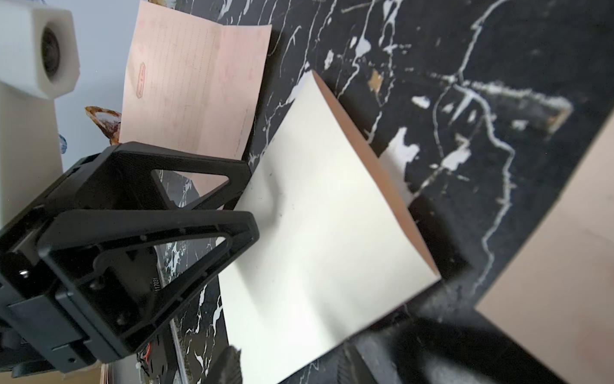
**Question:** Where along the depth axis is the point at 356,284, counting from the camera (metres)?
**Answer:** The camera sees the point at 356,284 at a depth of 0.11 m.

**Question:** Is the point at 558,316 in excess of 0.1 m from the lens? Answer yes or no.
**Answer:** No

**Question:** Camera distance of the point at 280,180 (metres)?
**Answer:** The z-distance from the camera to the point at 280,180 is 0.15 m.

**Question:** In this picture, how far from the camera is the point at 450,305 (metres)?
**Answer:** Seen from the camera, the point at 450,305 lies at a depth of 0.09 m.

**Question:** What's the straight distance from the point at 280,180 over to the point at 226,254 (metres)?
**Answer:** The actual distance between the point at 280,180 and the point at 226,254 is close to 0.04 m.

